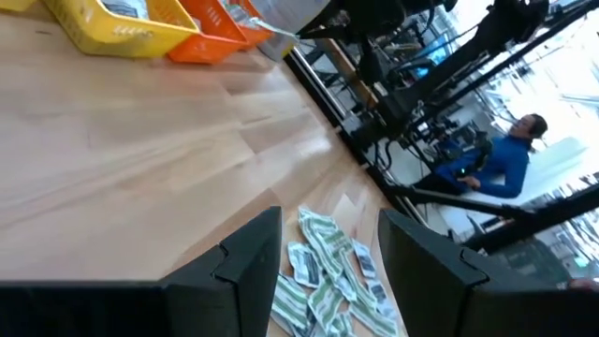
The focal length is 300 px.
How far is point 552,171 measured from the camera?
3.934m

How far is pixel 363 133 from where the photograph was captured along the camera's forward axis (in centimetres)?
71.5

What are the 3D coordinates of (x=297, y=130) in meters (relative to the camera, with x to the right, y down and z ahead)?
(-0.008, -0.073, 0.547)

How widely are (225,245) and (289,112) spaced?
510 millimetres

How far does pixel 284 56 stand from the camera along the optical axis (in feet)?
2.396

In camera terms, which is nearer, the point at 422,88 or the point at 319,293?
the point at 319,293

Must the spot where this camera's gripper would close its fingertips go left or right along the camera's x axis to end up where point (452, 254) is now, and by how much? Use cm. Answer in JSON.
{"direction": "right", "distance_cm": 2.5}

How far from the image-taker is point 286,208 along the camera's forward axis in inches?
14.73

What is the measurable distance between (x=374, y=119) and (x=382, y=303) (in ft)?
1.409

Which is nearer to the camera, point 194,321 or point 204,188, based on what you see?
point 194,321

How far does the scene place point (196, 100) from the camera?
35.4cm

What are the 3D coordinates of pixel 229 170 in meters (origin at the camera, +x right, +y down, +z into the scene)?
(-0.078, 0.000, 0.331)

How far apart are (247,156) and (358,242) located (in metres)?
0.225

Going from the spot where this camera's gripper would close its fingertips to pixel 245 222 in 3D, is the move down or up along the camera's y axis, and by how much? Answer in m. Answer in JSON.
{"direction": "down", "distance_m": 0.032}

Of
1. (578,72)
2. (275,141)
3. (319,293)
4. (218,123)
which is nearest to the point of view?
(319,293)

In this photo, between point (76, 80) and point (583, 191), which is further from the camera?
point (583, 191)

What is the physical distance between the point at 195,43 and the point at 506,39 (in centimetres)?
54.1

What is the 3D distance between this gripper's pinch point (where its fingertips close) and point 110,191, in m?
0.178

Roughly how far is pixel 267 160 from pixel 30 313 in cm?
37.1

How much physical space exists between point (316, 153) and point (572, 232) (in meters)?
4.540

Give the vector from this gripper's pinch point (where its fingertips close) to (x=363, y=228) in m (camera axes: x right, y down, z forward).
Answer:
(0.097, 0.080, 0.413)

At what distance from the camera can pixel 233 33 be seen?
16.67 inches

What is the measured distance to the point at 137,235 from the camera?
209 mm

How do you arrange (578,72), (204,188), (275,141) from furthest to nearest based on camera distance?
(578,72) > (275,141) > (204,188)

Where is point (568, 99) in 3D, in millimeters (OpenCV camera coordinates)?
(3485, -932, 3913)

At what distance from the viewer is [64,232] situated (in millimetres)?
176

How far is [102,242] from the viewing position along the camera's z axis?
0.189m
